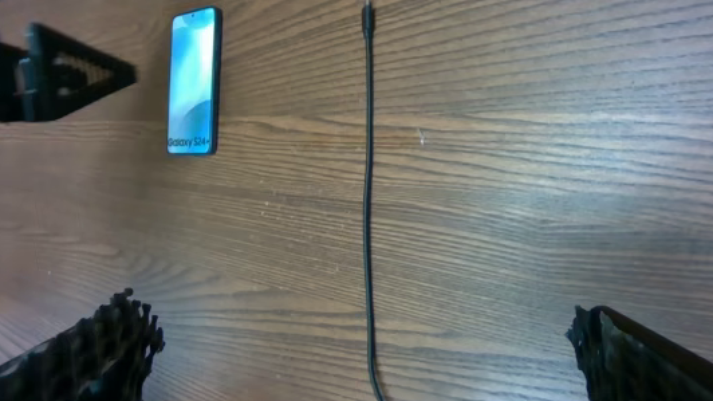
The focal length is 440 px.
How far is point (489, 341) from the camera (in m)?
0.312
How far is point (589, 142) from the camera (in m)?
0.284
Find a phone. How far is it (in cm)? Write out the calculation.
Pixel: (196, 26)
Endpoints: (191, 153), (197, 10)
Span in pixels = √((197 - 191)² + (153 - 10)²) = 143 px
Real span ≈ 15.6 cm
Distance = focal length × real span / span in pixels = 440 × 15.6 / 143 = 48.0 cm
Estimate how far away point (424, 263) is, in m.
0.338
